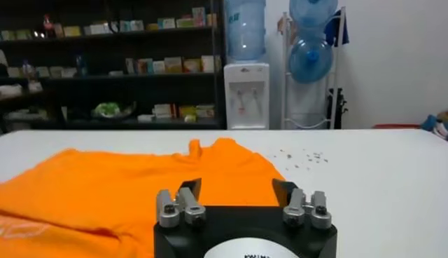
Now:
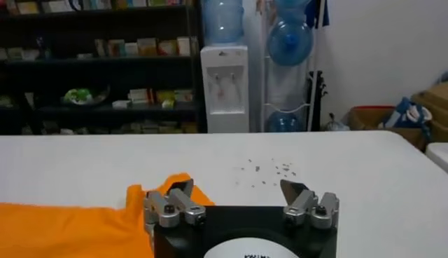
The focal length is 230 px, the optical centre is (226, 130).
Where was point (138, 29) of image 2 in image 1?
[166, 49]
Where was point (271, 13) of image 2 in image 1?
[291, 33]
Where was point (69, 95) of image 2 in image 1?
[99, 109]
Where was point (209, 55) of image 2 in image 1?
[232, 70]
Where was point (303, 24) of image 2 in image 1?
[323, 41]
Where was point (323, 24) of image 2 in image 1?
[343, 42]
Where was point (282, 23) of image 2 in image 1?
[302, 41]
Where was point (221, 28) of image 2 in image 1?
[244, 46]
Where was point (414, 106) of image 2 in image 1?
[441, 124]
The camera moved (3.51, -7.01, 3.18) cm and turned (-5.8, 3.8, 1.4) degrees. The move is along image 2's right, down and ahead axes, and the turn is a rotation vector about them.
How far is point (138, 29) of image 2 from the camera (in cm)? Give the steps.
Same point in image 1: (166, 49)
Lens distortion: small
Without the rotation = (166, 49) rotated by (5.8, -3.8, -1.4) degrees = (144, 22)
Disparity in y = 22 - 29 = -7 px, too small to triangulate
Depth ~ 176.8 cm
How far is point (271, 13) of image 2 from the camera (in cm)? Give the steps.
Same point in image 1: (291, 33)
Lens distortion: small
Without the rotation = (291, 33) rotated by (5.8, -3.8, -1.4) degrees = (275, 5)
Disparity in y = 5 - 13 = -8 px, too small to triangulate
Depth ~ 139.6 cm
